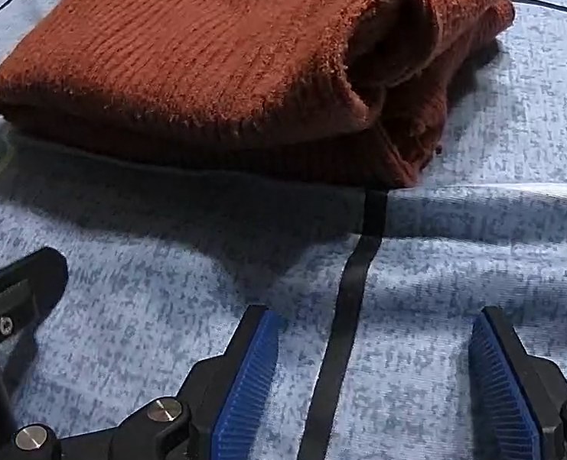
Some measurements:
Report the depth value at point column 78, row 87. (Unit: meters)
Approx. 0.149 m
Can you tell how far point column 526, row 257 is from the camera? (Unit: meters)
Approx. 0.127 m
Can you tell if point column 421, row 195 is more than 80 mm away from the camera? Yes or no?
Yes
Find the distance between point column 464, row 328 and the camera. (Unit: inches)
Approx. 4.8 in
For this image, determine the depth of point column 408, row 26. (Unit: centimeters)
Approx. 11.5 cm
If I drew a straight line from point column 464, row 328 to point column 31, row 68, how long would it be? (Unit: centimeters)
Approx. 17.8 cm
